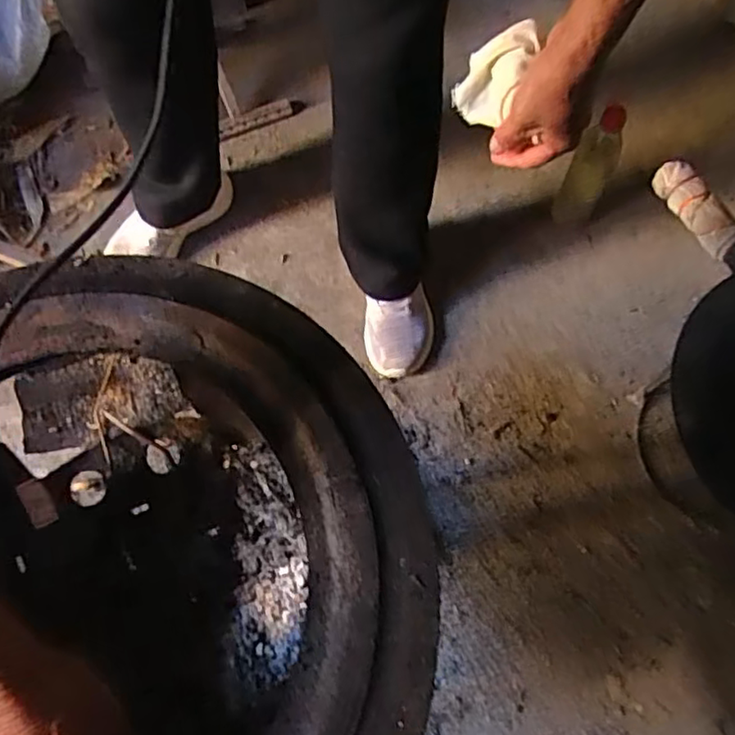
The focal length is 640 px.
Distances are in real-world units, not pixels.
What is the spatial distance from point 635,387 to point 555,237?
27.3 cm

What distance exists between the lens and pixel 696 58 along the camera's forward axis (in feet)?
3.48

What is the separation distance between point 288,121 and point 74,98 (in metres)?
0.38

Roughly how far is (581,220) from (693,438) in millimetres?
462

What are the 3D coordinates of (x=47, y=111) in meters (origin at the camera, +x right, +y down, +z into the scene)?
(-0.552, -0.441, 1.109)

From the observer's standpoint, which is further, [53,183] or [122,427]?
[53,183]

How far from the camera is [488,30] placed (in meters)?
1.24

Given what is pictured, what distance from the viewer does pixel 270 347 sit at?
378mm

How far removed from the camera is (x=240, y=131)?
1101 millimetres

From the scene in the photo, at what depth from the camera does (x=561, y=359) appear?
95.8 cm

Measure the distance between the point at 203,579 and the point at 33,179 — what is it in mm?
862

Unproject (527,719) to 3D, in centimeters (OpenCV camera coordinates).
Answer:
(19.6, 43.3, 78.5)

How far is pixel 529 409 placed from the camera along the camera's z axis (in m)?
0.93

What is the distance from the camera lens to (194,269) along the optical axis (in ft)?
1.31

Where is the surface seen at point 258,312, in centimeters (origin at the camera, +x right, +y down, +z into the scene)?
(-6.6, -3.3, 38.6)

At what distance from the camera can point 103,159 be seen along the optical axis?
108.9 centimetres

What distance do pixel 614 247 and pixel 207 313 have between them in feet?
2.66

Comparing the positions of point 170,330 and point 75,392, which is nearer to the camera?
point 170,330

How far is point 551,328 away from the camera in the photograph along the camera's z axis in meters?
0.98

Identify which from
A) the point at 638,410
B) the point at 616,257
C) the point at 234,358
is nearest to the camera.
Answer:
the point at 234,358

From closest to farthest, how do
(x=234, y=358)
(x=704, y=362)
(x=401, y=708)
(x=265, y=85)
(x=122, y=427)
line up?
(x=401, y=708) → (x=234, y=358) → (x=122, y=427) → (x=704, y=362) → (x=265, y=85)

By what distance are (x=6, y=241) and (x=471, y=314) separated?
741 mm

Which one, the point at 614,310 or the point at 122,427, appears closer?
the point at 122,427
